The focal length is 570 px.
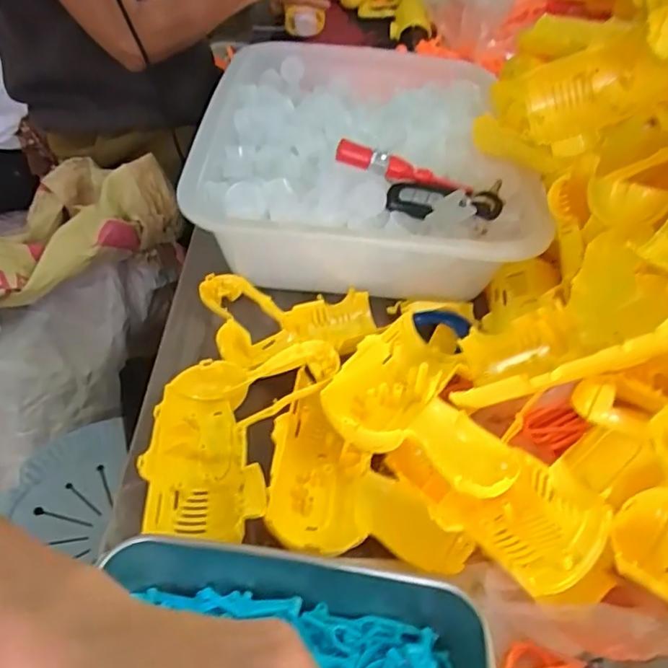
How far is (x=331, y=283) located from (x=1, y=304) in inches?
15.58

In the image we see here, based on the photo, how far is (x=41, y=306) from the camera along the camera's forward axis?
0.726m

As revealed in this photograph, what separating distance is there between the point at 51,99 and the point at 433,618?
87.0cm

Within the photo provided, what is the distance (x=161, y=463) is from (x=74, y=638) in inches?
6.65

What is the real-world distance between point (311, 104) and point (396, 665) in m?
0.481

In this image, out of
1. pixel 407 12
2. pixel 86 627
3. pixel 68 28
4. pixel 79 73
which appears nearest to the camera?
pixel 86 627

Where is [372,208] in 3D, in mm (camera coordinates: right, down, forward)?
(30, -99, 443)

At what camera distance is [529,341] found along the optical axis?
366 millimetres

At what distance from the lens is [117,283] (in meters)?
0.751

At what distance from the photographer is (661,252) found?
1.063 ft

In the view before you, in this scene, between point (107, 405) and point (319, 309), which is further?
point (107, 405)

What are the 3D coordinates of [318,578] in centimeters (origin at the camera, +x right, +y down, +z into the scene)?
(-0.8, 13.0, 30.1)

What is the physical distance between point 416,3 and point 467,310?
70.6cm

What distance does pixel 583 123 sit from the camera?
1.386ft

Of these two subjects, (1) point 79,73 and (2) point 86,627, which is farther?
(1) point 79,73

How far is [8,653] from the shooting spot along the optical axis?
0.192 meters

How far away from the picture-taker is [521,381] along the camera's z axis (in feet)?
1.074

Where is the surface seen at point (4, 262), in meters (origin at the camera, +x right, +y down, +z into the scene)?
(-0.367, -0.080, 0.630)

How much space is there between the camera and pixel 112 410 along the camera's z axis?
0.766m

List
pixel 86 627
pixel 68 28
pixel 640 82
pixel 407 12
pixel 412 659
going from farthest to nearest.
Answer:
pixel 407 12, pixel 68 28, pixel 640 82, pixel 412 659, pixel 86 627

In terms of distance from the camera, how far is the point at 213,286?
1.554 feet

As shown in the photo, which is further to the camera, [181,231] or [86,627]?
[181,231]

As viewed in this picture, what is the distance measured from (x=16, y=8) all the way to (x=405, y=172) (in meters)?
0.575
